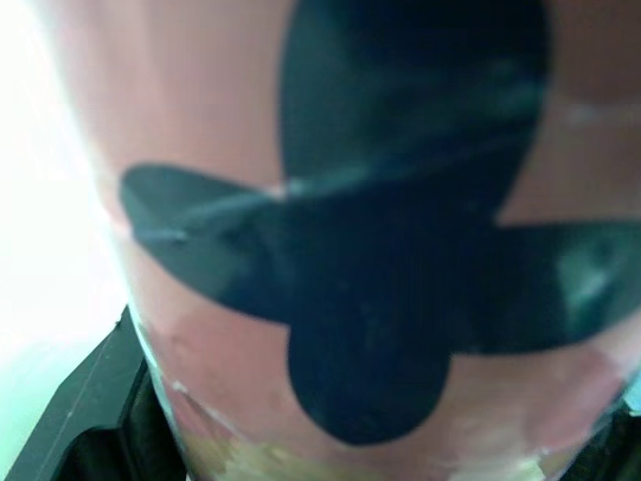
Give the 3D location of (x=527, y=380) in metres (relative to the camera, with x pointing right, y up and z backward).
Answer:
(0.023, -0.016, -0.053)

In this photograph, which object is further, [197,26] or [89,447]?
[89,447]

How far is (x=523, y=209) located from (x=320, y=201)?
18 millimetres

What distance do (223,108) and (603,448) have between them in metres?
0.066

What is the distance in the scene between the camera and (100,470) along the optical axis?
0.201ft

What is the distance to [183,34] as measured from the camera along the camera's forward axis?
38 mm

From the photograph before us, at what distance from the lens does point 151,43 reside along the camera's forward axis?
0.040 metres

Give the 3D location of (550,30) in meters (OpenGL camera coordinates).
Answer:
(0.018, 0.016, -0.036)

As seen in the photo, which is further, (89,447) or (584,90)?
(89,447)

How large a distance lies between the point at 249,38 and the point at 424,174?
0.018 m

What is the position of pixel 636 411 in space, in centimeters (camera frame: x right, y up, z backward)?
(4.0, -2.2, -5.9)

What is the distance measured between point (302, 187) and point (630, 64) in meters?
0.029

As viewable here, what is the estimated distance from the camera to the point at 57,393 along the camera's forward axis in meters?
0.062

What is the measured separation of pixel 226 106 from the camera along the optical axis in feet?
0.131

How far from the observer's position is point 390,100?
1.48 inches

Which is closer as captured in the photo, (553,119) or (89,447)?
(553,119)

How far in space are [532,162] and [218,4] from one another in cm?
2.9

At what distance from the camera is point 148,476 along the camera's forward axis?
0.215 feet

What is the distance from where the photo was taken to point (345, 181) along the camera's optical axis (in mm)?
41

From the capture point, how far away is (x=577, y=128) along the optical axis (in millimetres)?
39
